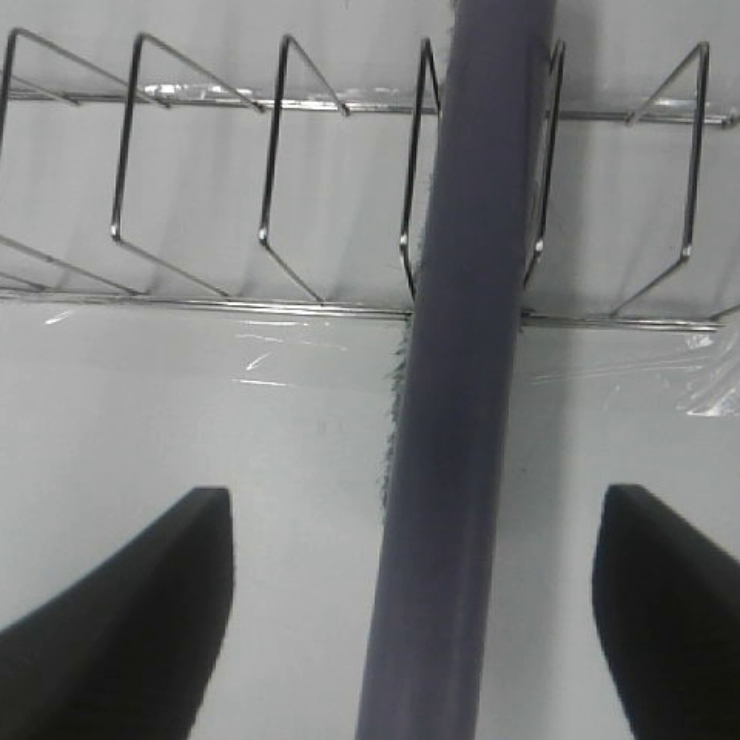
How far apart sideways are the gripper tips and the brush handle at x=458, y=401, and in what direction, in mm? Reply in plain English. 14mm right, more or less.
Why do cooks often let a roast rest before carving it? Resting helps the meat keep more of its juices when it is cut.
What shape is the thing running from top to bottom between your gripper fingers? It is long and straight, like a bar or rod.
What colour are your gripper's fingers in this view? Black
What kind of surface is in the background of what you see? A plain, pale whitish surface
